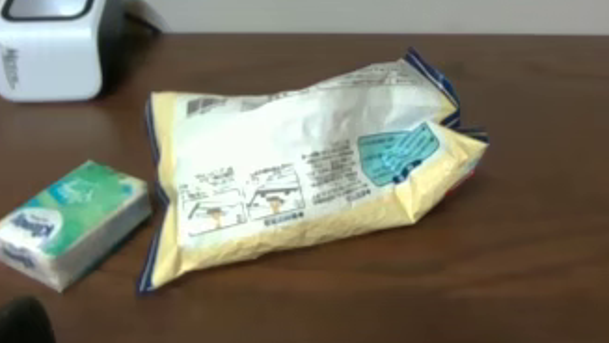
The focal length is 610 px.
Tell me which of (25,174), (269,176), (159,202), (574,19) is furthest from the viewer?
(574,19)

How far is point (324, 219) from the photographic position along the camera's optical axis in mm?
330

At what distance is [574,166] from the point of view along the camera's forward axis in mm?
397

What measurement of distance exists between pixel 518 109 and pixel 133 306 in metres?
0.313

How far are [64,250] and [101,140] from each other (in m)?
0.150

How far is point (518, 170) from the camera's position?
1.302 ft

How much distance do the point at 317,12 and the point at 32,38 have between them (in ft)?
0.834

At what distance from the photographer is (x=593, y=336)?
0.286m

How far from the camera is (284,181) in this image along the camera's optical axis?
1.079 feet

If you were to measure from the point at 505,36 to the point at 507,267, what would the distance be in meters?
0.321

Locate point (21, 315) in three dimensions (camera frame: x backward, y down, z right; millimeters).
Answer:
(-92, 21, -40)

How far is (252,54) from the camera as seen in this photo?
560 millimetres

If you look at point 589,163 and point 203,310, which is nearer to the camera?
point 203,310

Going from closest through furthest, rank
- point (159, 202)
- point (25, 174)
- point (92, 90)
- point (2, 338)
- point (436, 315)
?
point (2, 338)
point (436, 315)
point (159, 202)
point (25, 174)
point (92, 90)

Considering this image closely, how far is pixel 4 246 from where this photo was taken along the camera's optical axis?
331mm

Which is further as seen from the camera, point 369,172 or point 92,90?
point 92,90

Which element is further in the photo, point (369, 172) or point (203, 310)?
point (369, 172)

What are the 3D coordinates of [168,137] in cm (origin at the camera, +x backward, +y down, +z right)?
(-35.3, -2.0, -7.7)

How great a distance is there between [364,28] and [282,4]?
0.276ft

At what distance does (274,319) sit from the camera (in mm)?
308

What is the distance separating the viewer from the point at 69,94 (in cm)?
49.6

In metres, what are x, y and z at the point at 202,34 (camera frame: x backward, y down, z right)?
(-0.606, -0.137, -0.102)

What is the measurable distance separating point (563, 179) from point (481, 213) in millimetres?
69
